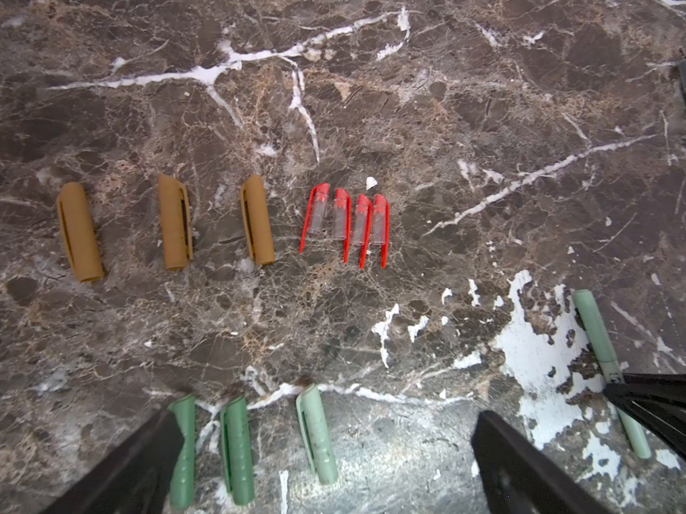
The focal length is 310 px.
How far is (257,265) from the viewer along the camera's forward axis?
0.216 m

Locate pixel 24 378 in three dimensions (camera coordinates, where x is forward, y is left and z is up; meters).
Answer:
(0.173, 0.191, -0.068)

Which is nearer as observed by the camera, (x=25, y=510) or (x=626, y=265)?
(x=25, y=510)

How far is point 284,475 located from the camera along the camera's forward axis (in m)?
0.207

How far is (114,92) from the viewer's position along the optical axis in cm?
20.2

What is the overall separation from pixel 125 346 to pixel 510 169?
0.325 metres

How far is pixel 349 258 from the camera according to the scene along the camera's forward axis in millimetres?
234

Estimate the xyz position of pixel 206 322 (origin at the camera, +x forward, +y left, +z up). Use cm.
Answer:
(20.3, 9.2, -4.1)

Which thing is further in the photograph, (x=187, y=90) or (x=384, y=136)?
(x=384, y=136)

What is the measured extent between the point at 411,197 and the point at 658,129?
285 millimetres

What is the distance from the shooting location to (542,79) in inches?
11.87

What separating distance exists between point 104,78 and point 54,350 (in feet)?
0.562

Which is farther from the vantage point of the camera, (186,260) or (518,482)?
(186,260)

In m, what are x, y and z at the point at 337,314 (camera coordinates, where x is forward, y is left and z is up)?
(0.227, 0.006, -0.039)

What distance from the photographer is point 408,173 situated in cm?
25.4

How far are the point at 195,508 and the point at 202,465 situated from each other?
24mm

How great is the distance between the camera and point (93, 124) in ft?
0.644

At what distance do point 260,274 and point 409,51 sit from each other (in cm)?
21.8

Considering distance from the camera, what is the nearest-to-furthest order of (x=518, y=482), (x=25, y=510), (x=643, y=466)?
(x=518, y=482)
(x=25, y=510)
(x=643, y=466)

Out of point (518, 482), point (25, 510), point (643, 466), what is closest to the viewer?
point (518, 482)

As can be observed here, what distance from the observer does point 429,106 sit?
26.6cm

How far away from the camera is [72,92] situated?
19.5 centimetres

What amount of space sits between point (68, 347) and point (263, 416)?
0.420 feet
